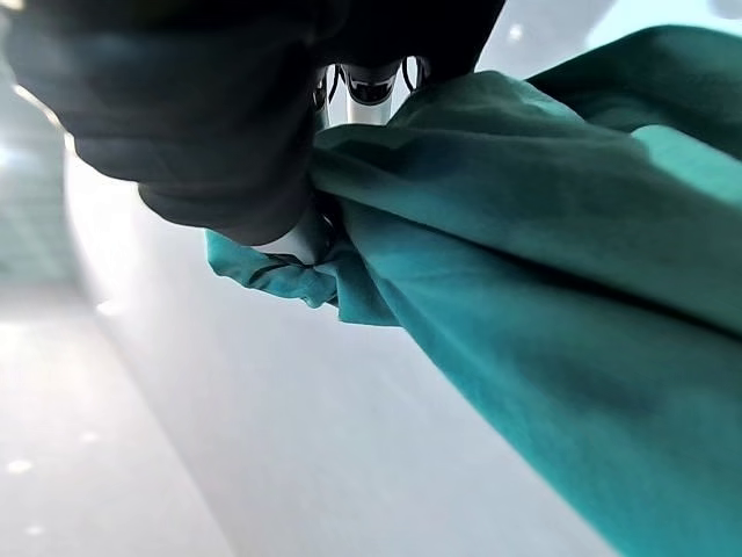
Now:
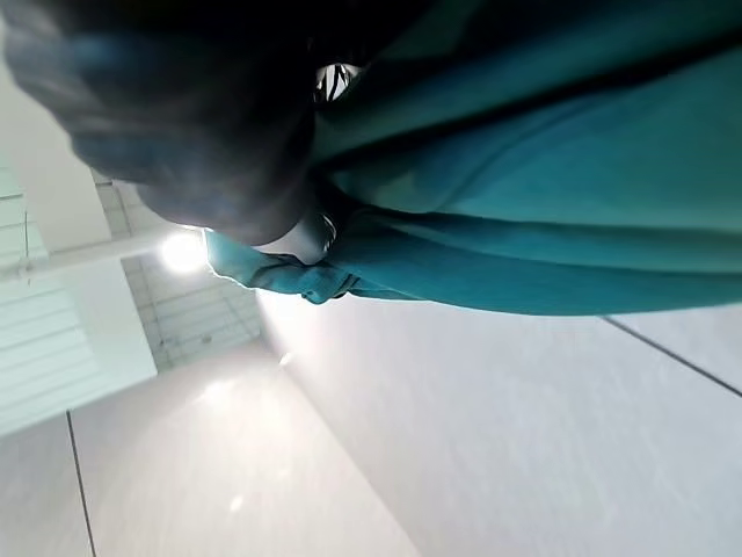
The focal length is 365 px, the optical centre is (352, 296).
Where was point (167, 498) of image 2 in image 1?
out of view
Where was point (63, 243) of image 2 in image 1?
out of view
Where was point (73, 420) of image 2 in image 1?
out of view
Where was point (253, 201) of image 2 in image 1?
on the gripper
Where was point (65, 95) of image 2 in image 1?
on the gripper
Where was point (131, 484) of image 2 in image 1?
out of view
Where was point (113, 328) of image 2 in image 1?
out of view
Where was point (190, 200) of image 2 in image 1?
on the gripper
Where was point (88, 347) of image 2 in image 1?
out of view
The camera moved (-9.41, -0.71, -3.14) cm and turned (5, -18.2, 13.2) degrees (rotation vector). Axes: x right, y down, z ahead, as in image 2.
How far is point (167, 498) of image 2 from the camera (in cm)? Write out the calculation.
In image 1: out of view, so can't triangulate
Depth by eye ≈ 92.1 cm
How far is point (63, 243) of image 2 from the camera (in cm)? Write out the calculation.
In image 1: out of view, so can't triangulate
Depth by eye ≈ 124.9 cm
